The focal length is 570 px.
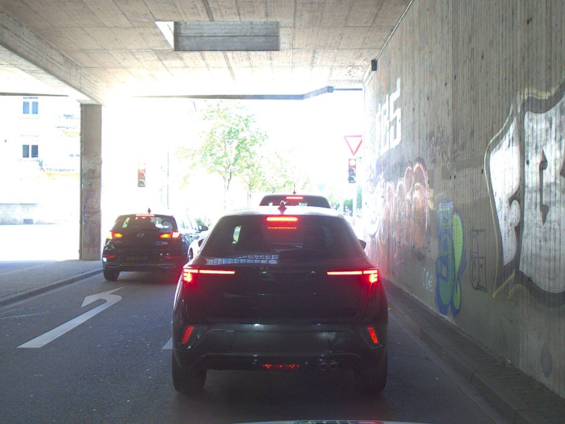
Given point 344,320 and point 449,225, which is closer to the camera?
point 344,320

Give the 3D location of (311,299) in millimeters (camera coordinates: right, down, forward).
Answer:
(222, 645, 4390)

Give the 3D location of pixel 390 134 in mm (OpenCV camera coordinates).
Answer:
(2276, -1548, 11897)

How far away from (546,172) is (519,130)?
71 centimetres

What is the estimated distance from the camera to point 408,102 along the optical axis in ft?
33.4

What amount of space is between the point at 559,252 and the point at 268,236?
238 centimetres

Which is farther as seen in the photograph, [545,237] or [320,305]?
[545,237]

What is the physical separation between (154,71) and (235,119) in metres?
40.8

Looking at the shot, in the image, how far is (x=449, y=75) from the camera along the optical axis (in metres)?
7.59

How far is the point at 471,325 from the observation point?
6.71m

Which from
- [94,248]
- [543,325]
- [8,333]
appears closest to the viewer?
[543,325]

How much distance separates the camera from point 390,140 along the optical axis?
11902mm

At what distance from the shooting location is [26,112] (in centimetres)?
4849

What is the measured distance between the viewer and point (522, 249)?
5251 mm

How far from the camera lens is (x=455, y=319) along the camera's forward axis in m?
7.31

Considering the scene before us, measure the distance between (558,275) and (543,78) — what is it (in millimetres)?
1624

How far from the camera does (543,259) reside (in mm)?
4819

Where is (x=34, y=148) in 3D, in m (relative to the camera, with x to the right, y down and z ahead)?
(-22.37, -5.46, 52.50)

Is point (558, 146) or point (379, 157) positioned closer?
point (558, 146)

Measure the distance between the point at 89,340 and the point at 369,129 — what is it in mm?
9983

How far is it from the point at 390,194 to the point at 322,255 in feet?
25.7

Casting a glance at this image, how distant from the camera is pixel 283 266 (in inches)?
167

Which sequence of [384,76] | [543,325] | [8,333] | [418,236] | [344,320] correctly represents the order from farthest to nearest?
[384,76]
[418,236]
[8,333]
[543,325]
[344,320]
